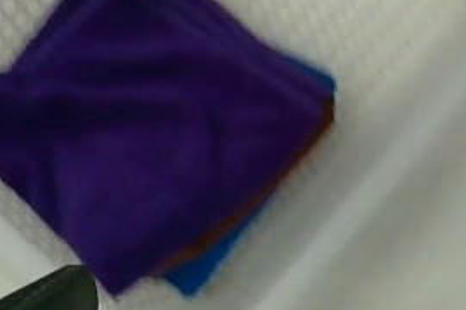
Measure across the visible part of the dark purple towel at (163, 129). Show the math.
Actual span ≈ 15.4 cm
Opposite edges: (39, 29), (262, 208)
Span in pixels = sqrt((262 - 39)^2 + (208 - 29)^2) = 286 px
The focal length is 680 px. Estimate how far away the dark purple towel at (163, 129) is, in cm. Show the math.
Distance = focal length * actual span / span in pixels = 680 * 15.4 / 286 = 36.6 cm
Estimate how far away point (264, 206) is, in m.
0.368
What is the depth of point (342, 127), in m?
0.422
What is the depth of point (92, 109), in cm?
35.0
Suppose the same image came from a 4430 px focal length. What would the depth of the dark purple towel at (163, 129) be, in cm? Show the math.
Distance = focal length * actual span / span in pixels = 4430 * 15.4 / 286 = 238.5 cm
